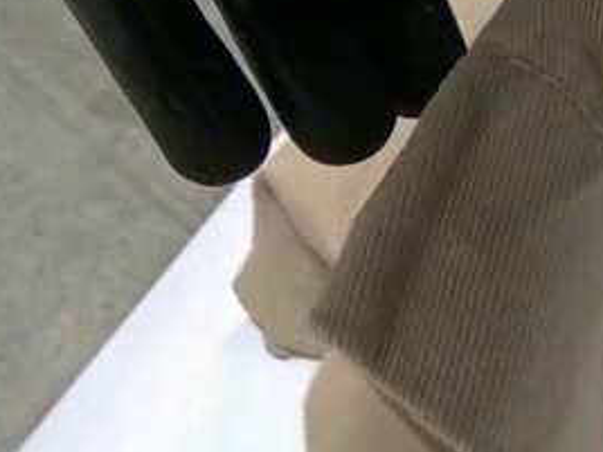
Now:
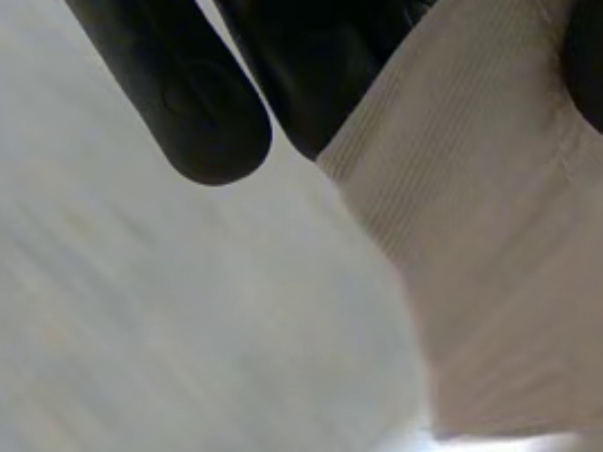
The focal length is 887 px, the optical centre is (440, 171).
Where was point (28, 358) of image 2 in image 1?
out of view
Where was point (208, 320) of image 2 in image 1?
out of view
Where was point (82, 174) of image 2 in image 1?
out of view
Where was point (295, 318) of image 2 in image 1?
out of view
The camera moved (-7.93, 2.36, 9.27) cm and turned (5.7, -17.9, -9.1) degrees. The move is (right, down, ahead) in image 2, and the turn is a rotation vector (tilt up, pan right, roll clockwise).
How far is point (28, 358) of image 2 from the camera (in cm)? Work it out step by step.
Same point in image 1: out of view, so can't triangulate
Depth by eye ≈ 48.2 cm
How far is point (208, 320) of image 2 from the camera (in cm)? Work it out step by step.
Same point in image 1: out of view, so can't triangulate
Depth by eye ≈ 51.5 cm
